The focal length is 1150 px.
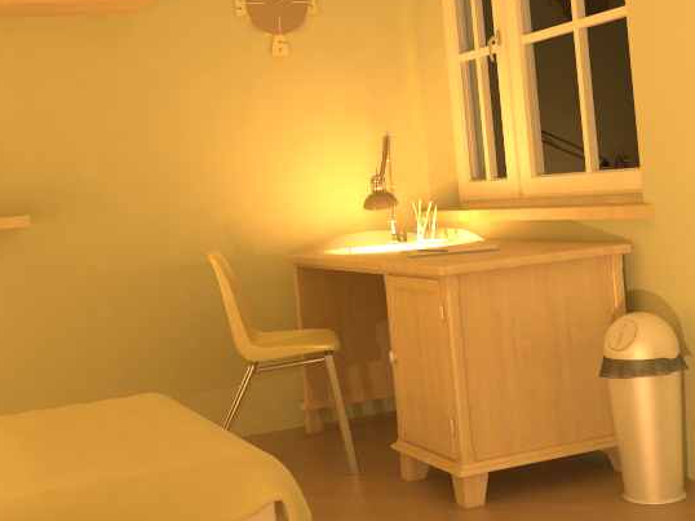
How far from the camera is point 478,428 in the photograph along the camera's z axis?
3.48m

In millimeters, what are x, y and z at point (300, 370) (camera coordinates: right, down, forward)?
(-196, 454, 4815)

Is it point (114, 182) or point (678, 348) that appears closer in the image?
point (678, 348)

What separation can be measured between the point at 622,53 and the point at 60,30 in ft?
6.99

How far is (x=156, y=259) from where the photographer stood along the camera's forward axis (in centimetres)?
457

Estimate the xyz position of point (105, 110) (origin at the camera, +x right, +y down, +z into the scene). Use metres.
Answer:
(-0.95, -0.59, 4.47)

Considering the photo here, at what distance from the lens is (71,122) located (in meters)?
4.43

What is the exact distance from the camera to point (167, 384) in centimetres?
460

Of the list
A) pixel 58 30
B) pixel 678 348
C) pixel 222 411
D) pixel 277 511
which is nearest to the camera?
pixel 277 511

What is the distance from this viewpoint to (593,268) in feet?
11.9

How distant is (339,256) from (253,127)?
0.77 metres

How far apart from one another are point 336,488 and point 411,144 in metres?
1.74

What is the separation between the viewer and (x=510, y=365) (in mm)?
3521

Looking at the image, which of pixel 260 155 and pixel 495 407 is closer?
pixel 495 407

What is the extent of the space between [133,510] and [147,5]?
8.28ft

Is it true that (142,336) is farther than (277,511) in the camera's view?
Yes

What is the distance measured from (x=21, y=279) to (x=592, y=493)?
7.38 feet

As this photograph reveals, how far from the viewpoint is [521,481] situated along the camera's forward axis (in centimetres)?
369

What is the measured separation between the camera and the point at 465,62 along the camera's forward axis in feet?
15.9

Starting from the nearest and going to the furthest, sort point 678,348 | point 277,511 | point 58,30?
point 277,511
point 678,348
point 58,30

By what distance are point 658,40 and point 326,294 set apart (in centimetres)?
180

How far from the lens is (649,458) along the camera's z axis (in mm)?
3318

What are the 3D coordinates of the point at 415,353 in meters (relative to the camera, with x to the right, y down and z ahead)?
(0.21, 0.29, 3.66)
